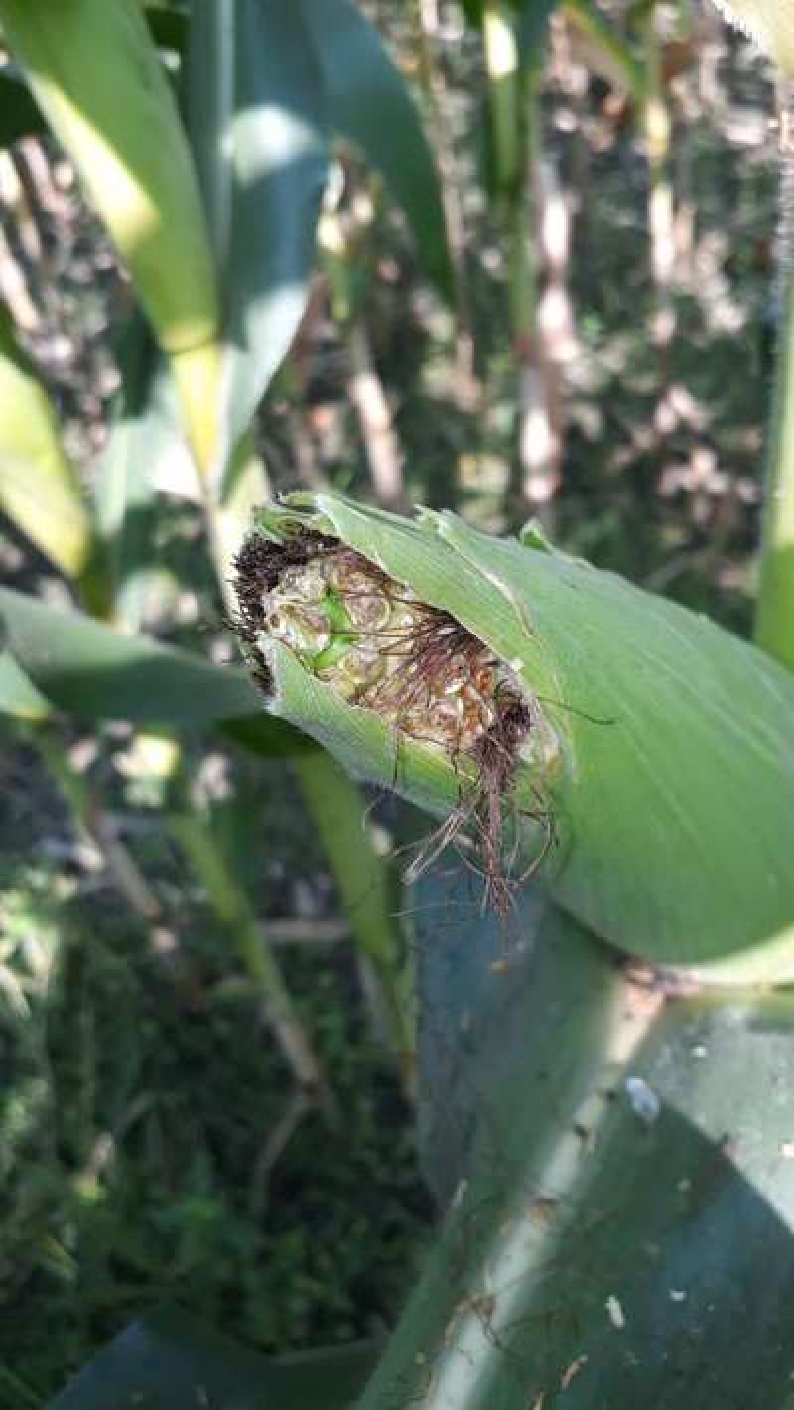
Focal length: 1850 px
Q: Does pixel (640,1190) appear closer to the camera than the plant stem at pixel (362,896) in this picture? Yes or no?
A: yes
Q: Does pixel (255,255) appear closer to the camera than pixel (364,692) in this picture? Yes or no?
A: no
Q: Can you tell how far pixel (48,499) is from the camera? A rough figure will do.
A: roughly 29 inches
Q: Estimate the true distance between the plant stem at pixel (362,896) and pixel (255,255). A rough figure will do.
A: roughly 11 inches
